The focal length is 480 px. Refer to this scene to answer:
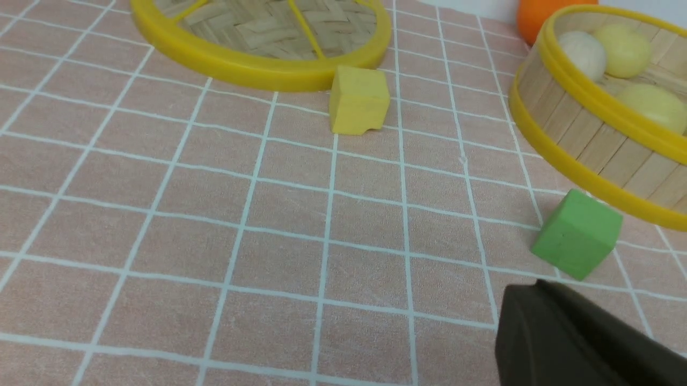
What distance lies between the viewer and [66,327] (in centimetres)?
22.0

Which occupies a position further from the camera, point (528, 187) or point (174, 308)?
point (528, 187)

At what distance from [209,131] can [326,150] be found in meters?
0.082

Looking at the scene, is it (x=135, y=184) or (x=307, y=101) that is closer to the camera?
(x=135, y=184)

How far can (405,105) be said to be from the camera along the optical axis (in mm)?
406

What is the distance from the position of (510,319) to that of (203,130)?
27.5 cm

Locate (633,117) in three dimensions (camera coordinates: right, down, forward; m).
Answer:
(0.195, -0.056, 0.332)

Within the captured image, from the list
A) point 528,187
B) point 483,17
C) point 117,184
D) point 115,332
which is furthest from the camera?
point 483,17

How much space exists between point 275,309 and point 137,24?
276mm

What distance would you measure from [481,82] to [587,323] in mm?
394

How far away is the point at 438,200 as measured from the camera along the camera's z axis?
336mm

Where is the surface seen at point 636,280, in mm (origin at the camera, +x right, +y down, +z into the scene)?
(192, 54, 324)

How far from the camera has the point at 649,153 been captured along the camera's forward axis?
0.336m

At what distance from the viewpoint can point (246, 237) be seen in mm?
281

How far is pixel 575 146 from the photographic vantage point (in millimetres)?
370

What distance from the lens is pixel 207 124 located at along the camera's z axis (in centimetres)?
34.0

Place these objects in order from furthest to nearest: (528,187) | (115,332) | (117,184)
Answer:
(528,187)
(117,184)
(115,332)

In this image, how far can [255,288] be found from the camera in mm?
259

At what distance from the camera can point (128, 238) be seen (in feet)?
0.860

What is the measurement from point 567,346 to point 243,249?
0.684 feet

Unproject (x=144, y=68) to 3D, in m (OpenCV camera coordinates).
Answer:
(-0.153, -0.098, 0.367)

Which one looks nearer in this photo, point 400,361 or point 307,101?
point 400,361

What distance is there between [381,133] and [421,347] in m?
0.176
